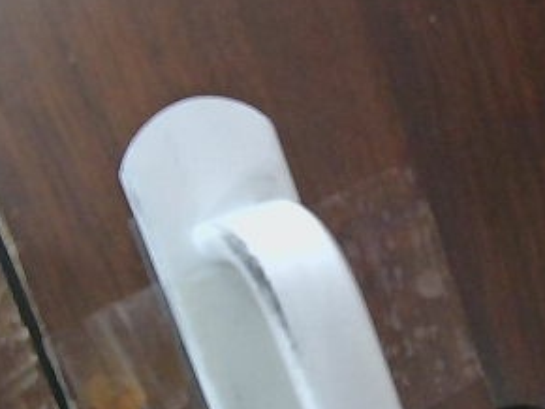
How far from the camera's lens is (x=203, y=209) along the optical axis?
0.156 m

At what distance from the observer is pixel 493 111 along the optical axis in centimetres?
18.7

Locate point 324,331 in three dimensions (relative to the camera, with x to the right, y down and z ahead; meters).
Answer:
(0.008, 0.019, 0.130)

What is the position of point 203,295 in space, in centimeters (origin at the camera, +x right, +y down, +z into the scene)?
(-1.2, 1.6, 15.5)

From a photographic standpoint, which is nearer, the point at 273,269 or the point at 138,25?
the point at 273,269

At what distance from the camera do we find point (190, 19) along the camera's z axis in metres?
0.165

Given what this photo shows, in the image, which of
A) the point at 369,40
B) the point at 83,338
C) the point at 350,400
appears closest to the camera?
the point at 350,400

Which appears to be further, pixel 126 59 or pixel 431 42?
pixel 431 42

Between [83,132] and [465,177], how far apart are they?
79 mm

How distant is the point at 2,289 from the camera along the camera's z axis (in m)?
0.153

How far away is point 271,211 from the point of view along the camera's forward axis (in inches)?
5.58

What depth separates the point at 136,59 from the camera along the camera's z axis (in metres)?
0.161

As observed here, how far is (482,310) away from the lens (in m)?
0.184

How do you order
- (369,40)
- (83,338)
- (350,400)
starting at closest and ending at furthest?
(350,400) → (83,338) → (369,40)

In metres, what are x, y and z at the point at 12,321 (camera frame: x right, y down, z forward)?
(-0.045, 0.020, 0.154)

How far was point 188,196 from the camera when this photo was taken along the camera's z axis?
15.6cm

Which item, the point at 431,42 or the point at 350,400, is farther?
the point at 431,42

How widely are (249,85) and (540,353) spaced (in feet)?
0.282

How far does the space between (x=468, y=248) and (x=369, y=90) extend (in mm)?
40

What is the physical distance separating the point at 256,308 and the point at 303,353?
2.6 centimetres

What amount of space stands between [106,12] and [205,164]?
0.032 meters

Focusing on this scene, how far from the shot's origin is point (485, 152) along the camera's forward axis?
186 millimetres
